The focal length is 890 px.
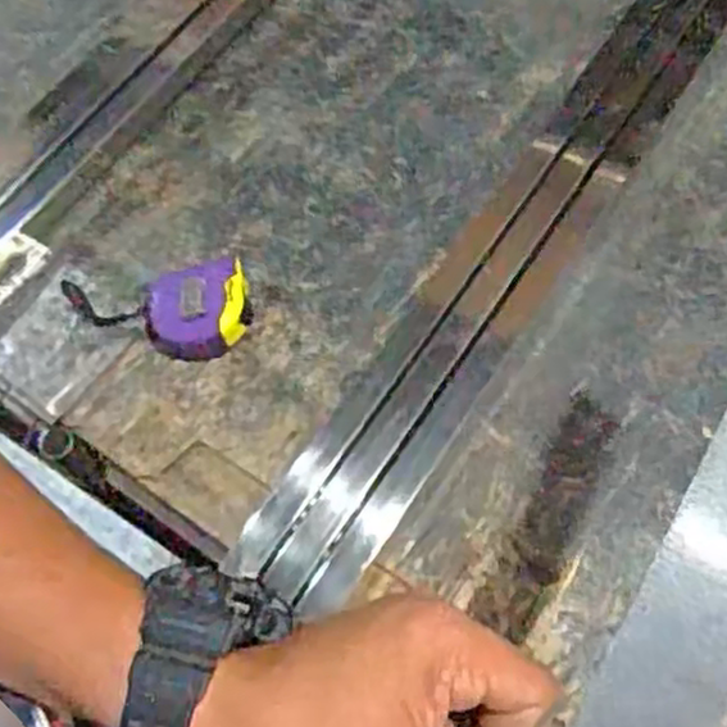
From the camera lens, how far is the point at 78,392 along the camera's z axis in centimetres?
69.7

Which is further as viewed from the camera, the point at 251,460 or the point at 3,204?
the point at 3,204

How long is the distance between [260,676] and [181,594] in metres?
0.040

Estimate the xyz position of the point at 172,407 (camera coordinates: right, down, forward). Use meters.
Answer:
(-0.138, 0.033, 0.678)

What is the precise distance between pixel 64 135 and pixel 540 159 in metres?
0.416

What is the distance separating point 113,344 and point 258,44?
0.320 metres

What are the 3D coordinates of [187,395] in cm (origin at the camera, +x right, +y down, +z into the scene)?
(-12.8, 2.4, 68.0)

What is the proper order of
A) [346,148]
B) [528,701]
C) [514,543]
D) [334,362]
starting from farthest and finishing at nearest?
[346,148]
[334,362]
[514,543]
[528,701]

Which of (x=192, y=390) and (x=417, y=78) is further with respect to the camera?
(x=417, y=78)

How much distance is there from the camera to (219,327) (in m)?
0.682

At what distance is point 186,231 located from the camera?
2.505ft

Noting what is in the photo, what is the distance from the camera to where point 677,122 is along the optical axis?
0.749 meters

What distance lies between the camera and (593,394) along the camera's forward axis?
64.6 centimetres

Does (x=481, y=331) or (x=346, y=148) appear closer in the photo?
(x=481, y=331)

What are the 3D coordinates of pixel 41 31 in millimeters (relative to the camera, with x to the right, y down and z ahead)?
(-303, -316, 893)

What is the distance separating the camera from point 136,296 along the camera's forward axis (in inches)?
28.46

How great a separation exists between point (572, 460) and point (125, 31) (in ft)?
1.950

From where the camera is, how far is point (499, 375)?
0.658 meters

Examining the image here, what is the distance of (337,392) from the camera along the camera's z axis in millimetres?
664

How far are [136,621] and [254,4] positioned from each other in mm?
710

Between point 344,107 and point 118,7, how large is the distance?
0.276 m

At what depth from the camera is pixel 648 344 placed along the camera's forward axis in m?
0.658

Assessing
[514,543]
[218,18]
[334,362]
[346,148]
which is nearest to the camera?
[514,543]
